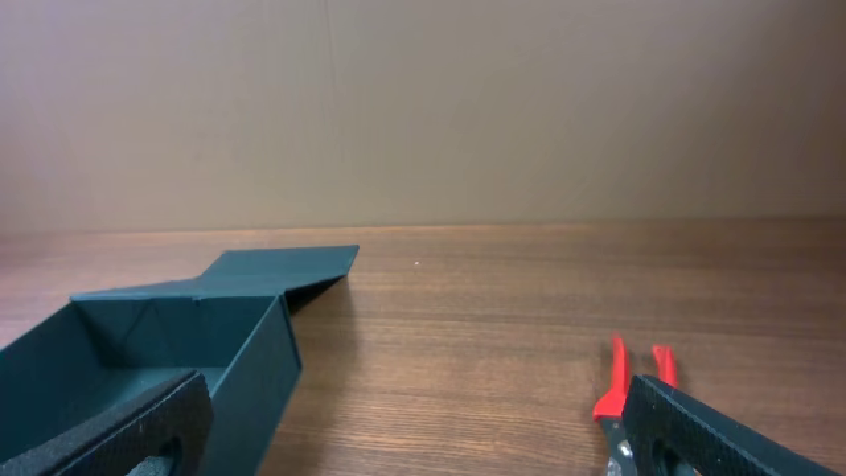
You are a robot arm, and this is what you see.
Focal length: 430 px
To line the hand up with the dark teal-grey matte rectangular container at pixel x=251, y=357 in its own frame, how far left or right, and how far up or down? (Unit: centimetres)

Move 11.6 cm left and 12.6 cm down.

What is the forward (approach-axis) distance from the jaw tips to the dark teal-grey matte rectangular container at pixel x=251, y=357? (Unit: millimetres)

160 mm more.

